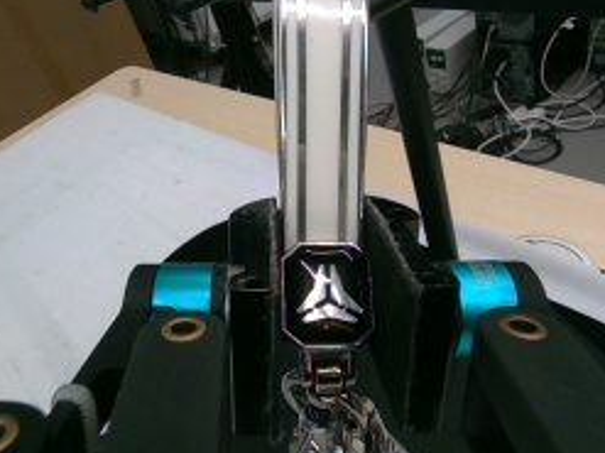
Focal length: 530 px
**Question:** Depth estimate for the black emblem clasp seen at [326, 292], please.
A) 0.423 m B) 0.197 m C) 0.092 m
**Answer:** C

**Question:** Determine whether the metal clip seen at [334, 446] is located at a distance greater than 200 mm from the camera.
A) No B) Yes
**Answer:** A

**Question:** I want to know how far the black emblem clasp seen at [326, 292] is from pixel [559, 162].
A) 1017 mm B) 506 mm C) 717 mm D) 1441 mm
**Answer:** D

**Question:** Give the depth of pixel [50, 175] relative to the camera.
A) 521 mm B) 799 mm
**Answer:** A

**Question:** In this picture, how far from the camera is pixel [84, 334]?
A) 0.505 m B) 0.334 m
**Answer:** B

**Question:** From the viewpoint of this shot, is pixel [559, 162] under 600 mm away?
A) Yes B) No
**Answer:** B

